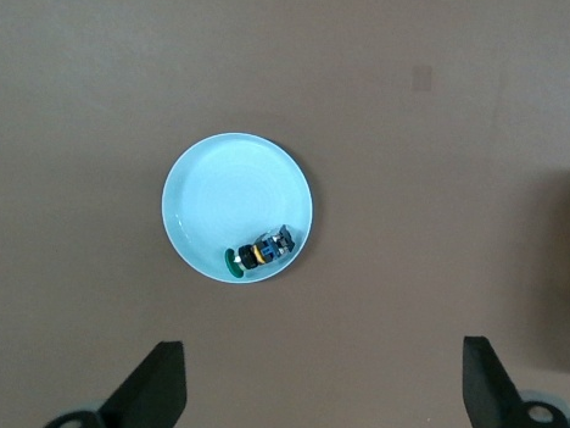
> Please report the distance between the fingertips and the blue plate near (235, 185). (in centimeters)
44.5
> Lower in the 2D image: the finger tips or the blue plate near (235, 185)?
the finger tips
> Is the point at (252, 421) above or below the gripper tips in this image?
below
